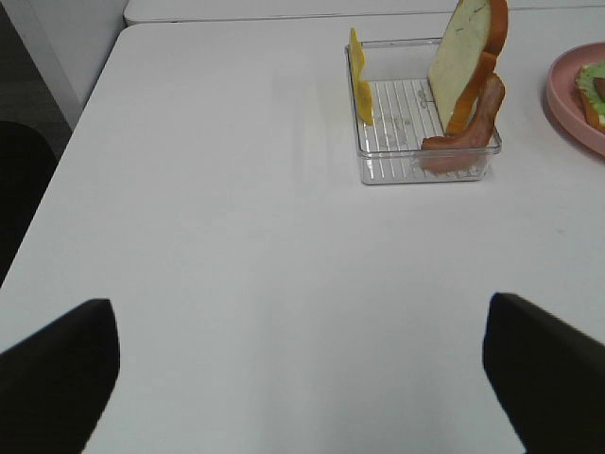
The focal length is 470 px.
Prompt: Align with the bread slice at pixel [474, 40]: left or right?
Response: Right

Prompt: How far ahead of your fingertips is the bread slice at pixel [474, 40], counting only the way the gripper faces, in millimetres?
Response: 382mm

